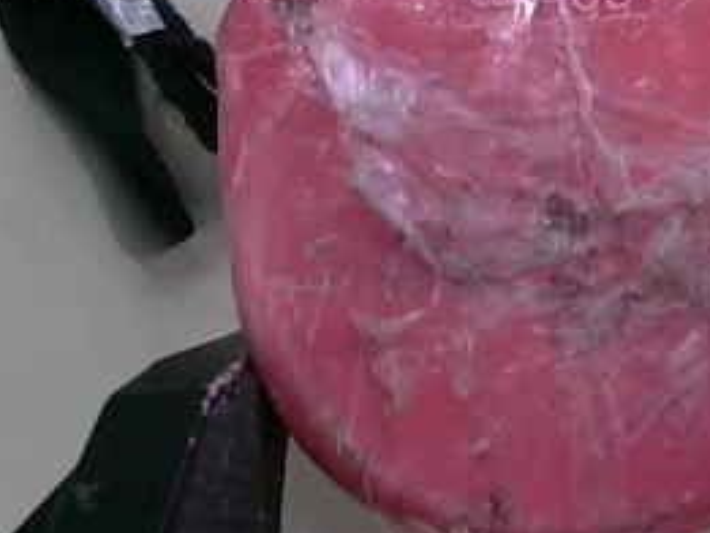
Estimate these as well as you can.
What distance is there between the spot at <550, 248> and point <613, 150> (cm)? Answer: I get 1.0 cm.
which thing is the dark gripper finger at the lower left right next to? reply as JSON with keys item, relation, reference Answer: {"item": "dark gripper finger", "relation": "next to", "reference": "red rounded object"}
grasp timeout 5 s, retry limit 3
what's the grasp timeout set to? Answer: 5 s
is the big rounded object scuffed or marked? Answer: Yes, heavily scuffed.
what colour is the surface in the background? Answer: It's a pale grey, close to off-white.
